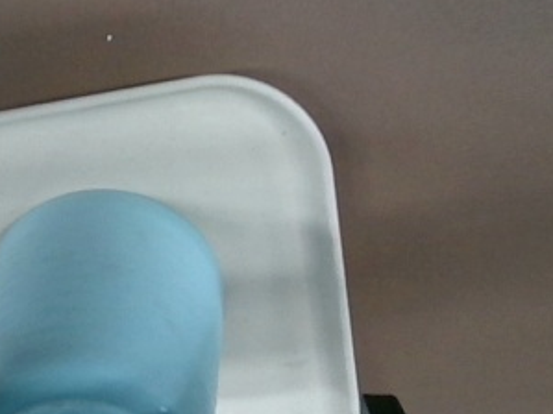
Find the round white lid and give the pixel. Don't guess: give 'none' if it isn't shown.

none

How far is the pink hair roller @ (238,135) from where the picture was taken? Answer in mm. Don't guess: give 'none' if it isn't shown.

none

Is a beige tray in the frame? Reply YES or NO.

YES

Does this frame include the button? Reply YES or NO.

NO

